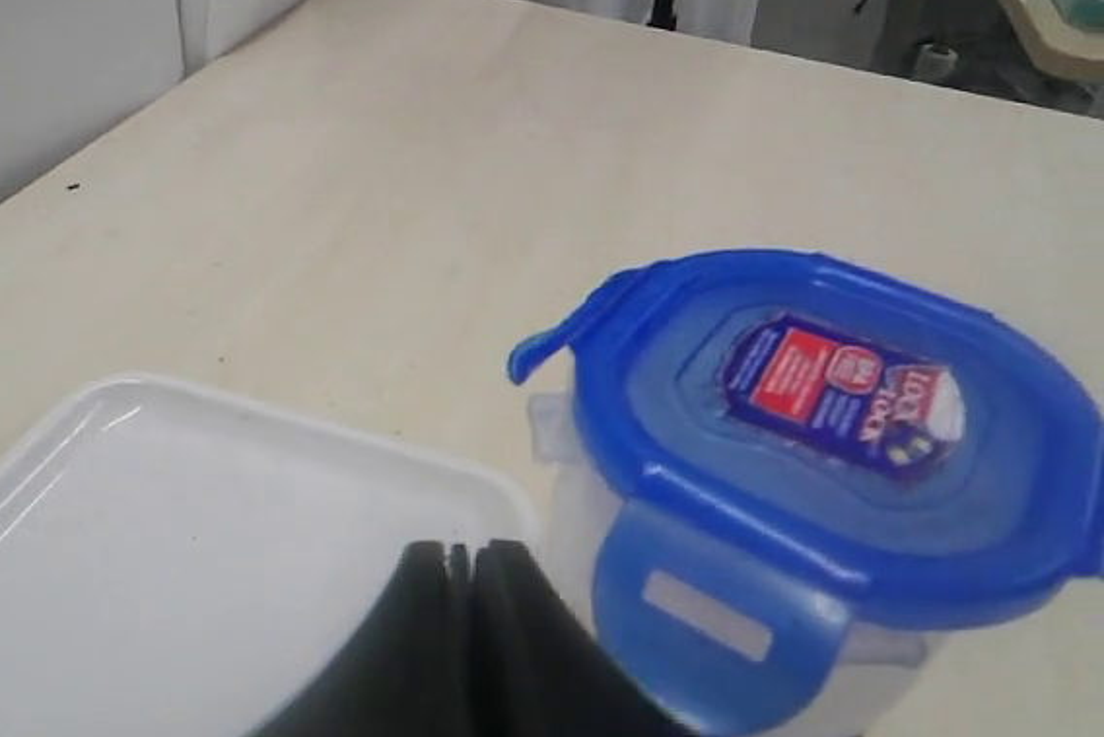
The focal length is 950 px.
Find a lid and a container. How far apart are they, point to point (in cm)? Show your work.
Lid: at (860, 432), depth: about 14.8 cm
Container: at (828, 471), depth: about 14.1 cm
Difference across the image: about 0.9 cm
Depth difference = 14.8 - 14.1 = 0.7 cm
Distance = sqrt(difference across the image^2 + depth difference^2) = sqrt(0.9^2 + 0.7^2) = 1.1 cm
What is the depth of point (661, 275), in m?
0.18
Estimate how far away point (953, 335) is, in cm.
17.1
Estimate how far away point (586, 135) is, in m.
0.62
